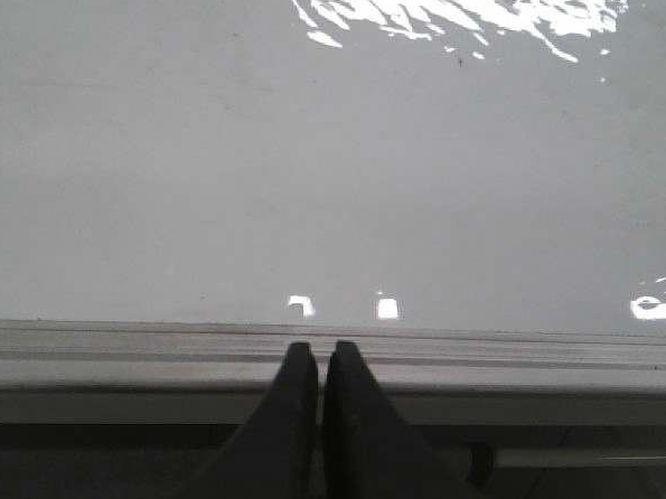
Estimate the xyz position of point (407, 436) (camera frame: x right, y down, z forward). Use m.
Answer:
(0.011, 0.026, 0.080)

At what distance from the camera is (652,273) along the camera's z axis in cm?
19.9

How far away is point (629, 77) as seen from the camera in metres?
0.200

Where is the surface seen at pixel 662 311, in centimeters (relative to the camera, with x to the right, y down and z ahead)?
(11.6, 2.2, 19.9)

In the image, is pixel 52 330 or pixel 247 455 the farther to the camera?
pixel 52 330

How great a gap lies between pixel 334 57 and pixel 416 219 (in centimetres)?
6.1

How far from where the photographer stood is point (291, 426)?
0.266 feet

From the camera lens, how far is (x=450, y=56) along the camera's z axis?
19.0cm

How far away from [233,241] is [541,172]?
10.9 cm

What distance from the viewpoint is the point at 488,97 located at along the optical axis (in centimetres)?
19.2

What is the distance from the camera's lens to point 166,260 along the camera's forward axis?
0.173 meters

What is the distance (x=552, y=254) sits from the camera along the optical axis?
0.635 feet

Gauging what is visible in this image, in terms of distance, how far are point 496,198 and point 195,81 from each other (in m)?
0.108

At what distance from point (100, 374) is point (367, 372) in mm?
99

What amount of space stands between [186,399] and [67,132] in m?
0.089

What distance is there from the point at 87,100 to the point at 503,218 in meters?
0.141

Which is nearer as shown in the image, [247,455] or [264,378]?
[247,455]

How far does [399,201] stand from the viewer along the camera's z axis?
0.610 ft

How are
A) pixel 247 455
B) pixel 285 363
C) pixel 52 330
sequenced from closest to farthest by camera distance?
pixel 247 455, pixel 285 363, pixel 52 330

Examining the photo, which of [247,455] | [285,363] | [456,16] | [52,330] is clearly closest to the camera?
[247,455]

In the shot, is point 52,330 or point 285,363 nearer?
point 285,363

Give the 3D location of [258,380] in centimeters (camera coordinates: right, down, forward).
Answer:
(-2.2, 3.9, 16.7)

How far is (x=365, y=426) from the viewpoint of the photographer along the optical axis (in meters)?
0.082
